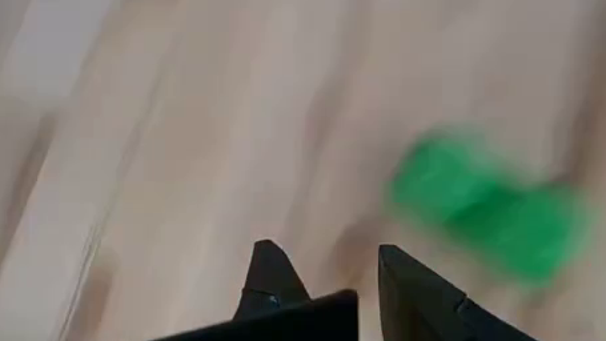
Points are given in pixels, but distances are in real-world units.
range the spot at (461, 331) to the spot at (522, 175): 12.5 cm
depth reading for the spot at (312, 168): 18.9 cm
the spot at (522, 175) or the spot at (52, 56) nearer camera: the spot at (522, 175)
